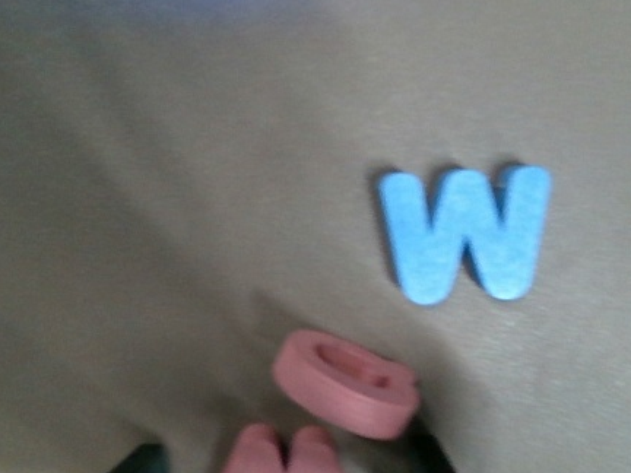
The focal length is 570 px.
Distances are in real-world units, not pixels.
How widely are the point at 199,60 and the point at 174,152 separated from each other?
0.86 inches

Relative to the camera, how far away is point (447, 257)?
13.2cm

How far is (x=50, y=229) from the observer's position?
136 millimetres

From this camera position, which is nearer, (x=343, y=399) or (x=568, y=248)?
(x=343, y=399)

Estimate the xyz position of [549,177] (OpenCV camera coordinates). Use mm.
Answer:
(57, -14, 137)

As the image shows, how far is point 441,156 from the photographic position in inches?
5.35

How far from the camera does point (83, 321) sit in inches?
5.48

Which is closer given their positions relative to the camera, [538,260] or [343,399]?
[343,399]

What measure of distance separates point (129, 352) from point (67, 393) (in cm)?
1.9

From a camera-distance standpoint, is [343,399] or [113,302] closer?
[343,399]

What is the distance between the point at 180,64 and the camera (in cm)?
13.1

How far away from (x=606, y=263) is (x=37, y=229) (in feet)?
0.462

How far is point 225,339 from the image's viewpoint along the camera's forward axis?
141mm

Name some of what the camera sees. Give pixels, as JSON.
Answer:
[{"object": "ring-shaped letter", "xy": [345, 383]}]

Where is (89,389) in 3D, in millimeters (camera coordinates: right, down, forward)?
(-57, 38, 142)

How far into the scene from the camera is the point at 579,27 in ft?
0.434

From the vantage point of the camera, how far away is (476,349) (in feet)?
0.471

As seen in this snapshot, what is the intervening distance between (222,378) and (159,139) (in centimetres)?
6.1
